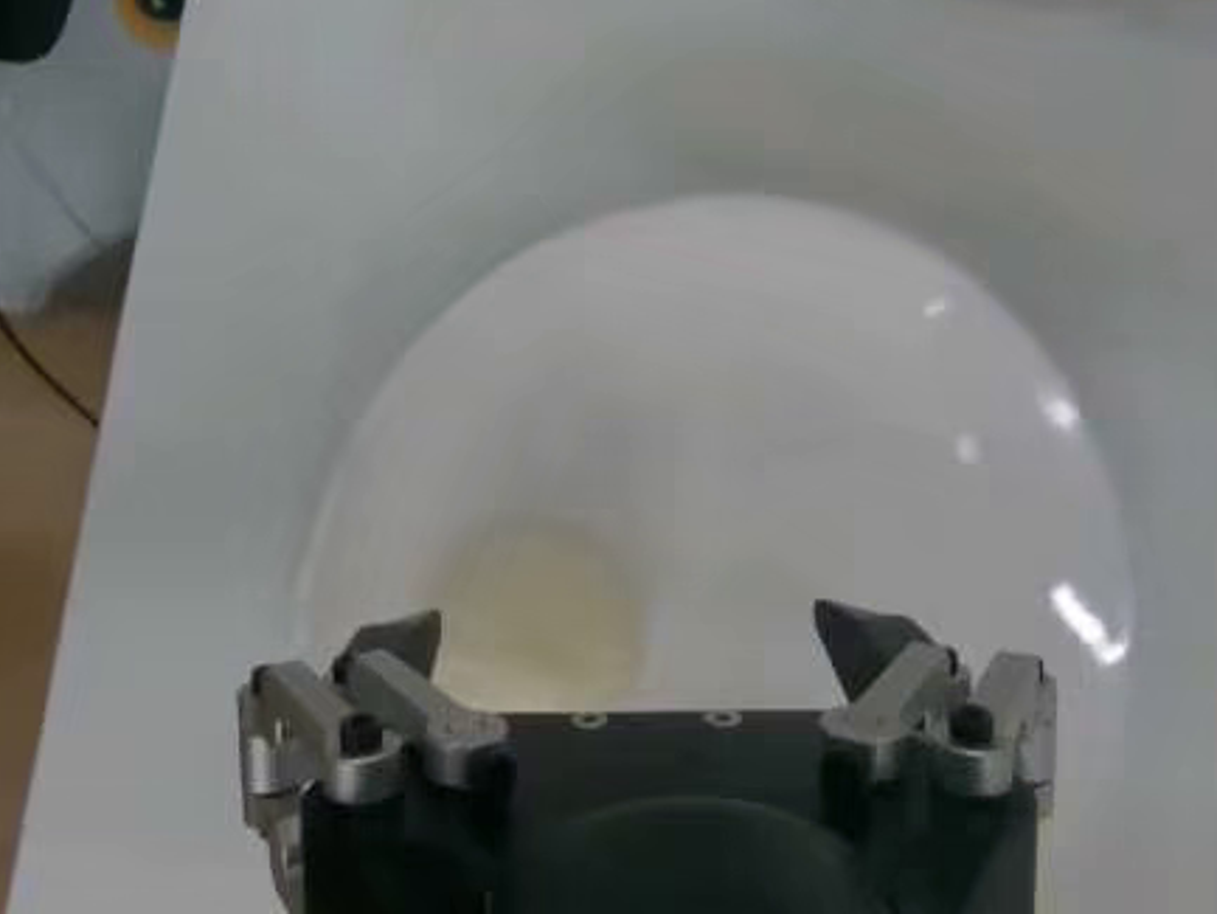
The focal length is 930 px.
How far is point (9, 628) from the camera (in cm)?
102.0
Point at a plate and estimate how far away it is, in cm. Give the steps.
Position in the image: (813, 412)
Opposite edges: (362, 419), (1117, 518)
Span in the image = sqrt((1117 - 362)**2 + (518 - 419)**2) = 761 px
Actual span ~ 28.7 cm
Depth = focal length * actual span / span in the image = 930 * 28.7 / 761 = 35.1 cm
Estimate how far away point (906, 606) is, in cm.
36.3
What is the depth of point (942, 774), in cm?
15.1
